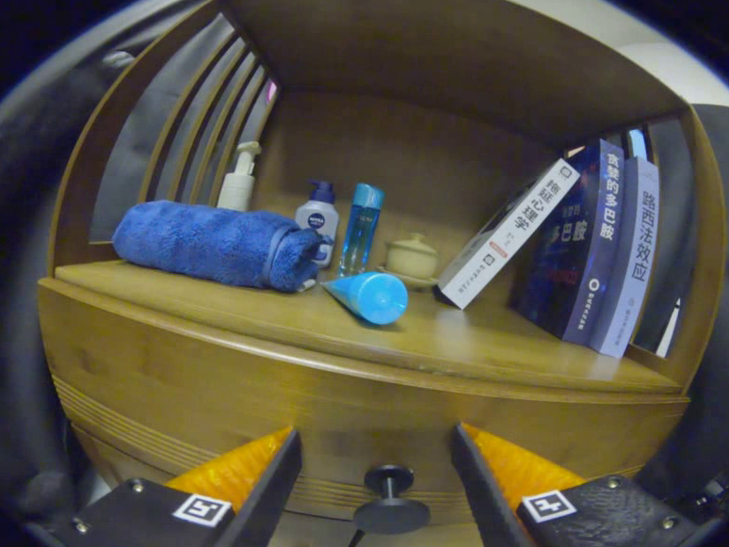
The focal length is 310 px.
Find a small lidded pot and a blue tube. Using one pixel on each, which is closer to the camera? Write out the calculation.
Small lidded pot: at (412, 255), depth ≈ 36.4 cm
Blue tube: at (367, 295), depth ≈ 17.3 cm
Compare the depths: 17.3 < 36.4
Closer to the camera: blue tube
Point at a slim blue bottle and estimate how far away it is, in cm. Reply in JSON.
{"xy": [361, 227], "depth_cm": 38.1}
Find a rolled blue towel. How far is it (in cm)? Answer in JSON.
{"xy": [217, 243], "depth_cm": 18.7}
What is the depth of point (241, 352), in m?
0.13
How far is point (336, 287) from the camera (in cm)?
22.3
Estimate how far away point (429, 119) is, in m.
0.42
